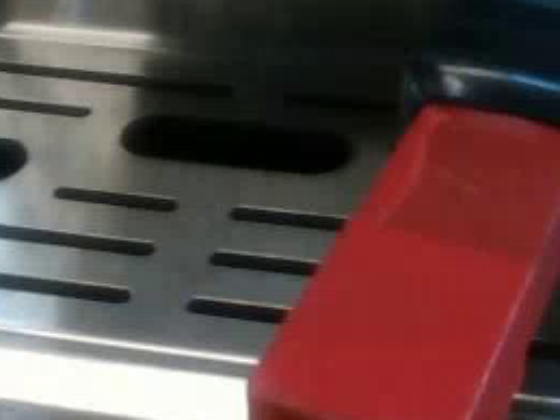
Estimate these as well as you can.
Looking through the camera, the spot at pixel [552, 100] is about 159 mm away.
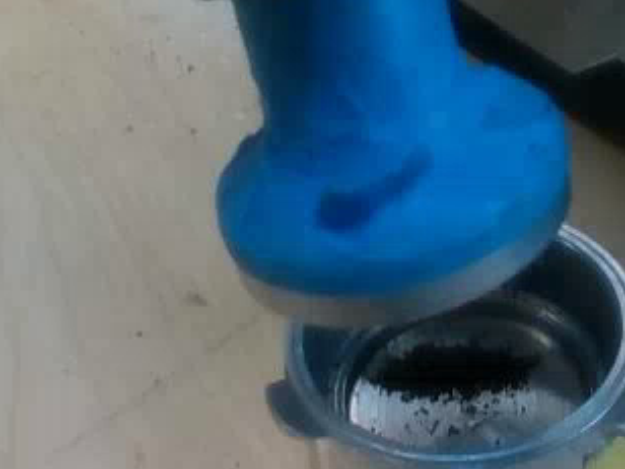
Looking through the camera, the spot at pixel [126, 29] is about 328 mm away.
